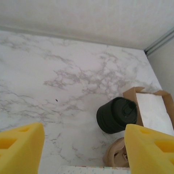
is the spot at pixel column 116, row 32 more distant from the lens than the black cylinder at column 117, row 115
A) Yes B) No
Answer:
A)
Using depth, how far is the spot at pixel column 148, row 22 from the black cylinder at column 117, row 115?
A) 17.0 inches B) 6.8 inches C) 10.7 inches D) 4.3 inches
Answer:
A)
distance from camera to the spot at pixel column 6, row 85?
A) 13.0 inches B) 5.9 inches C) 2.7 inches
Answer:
A)
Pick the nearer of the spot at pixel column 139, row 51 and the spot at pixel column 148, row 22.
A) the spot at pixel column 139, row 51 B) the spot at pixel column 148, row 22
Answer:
B)
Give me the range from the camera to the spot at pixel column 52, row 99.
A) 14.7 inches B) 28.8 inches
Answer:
A)
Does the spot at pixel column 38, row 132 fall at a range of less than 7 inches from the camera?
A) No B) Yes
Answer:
B)
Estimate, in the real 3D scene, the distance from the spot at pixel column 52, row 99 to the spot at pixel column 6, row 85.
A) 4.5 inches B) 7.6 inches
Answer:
A)
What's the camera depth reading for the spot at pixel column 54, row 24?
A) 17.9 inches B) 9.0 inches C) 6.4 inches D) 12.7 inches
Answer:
A)
